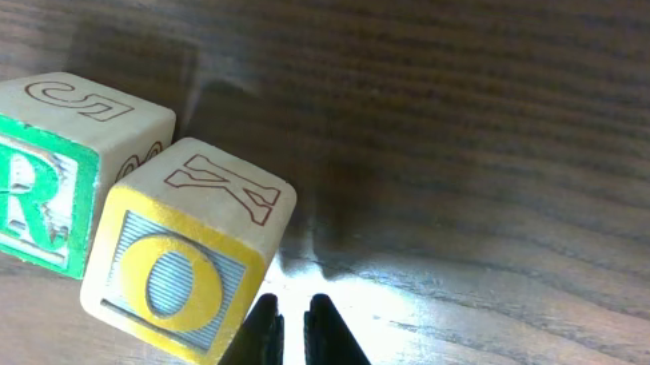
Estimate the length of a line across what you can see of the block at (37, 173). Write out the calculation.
Actual size ~ 3.9 cm
Endpoints: (8, 253), (73, 75)
Size in pixels = sqrt((73 - 8)**2 + (253 - 75)**2) = 189 px
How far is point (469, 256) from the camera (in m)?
0.097
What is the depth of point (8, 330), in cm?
13.2
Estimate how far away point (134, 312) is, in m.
0.078
